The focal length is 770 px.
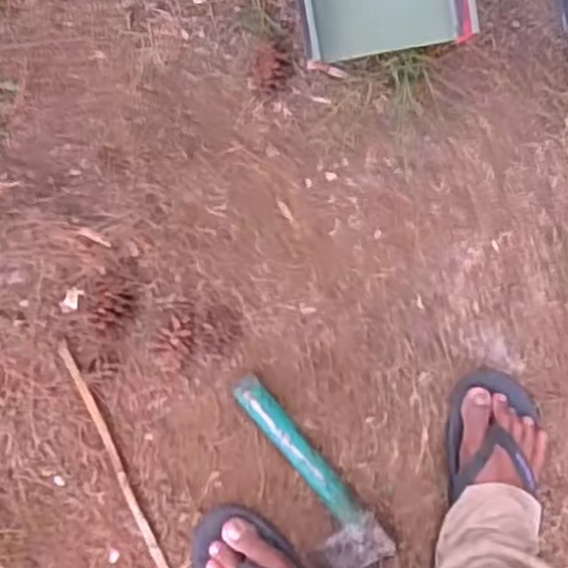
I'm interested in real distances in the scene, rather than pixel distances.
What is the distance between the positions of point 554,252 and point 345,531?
0.394 metres

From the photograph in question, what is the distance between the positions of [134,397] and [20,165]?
290 millimetres

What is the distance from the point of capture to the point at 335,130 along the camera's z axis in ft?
2.766

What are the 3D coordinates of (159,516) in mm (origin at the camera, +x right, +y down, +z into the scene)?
(-144, 268, 896)

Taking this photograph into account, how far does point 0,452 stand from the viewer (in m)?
0.882

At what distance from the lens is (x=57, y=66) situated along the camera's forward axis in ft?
2.737

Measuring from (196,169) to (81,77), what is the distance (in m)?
0.160

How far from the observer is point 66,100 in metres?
0.841

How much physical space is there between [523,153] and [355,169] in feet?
0.611

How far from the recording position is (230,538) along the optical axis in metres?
0.861

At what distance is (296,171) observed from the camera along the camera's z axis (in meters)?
0.853

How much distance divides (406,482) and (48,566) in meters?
0.428

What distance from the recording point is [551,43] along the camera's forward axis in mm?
834

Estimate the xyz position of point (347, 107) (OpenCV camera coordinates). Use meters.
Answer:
(0.069, -0.194, 0.838)

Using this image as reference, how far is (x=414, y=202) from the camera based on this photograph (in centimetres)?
86.1

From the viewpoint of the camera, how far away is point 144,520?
2.933 ft

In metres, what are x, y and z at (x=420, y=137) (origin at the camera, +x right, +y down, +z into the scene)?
(0.150, -0.161, 0.841)

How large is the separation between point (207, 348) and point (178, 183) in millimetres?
186
